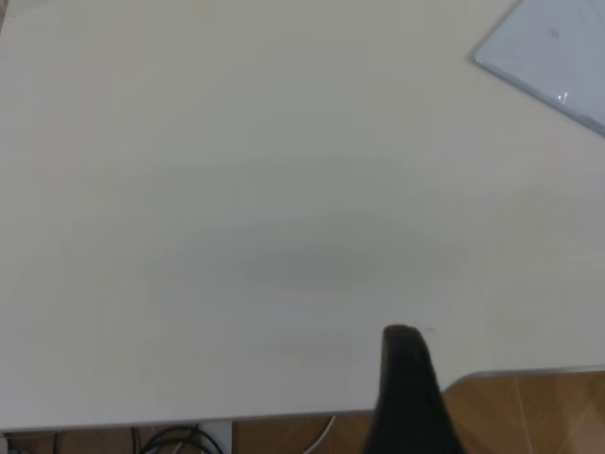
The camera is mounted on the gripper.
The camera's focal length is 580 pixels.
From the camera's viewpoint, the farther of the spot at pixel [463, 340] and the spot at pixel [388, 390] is the spot at pixel [463, 340].
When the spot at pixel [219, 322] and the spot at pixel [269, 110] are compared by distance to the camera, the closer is the spot at pixel [219, 322].
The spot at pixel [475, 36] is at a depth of 61.1 cm.
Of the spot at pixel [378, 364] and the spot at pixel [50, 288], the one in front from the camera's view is the spot at pixel [378, 364].
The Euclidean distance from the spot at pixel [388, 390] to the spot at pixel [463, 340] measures 39.3 cm.
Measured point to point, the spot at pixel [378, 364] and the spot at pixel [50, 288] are 44.6 cm apart.
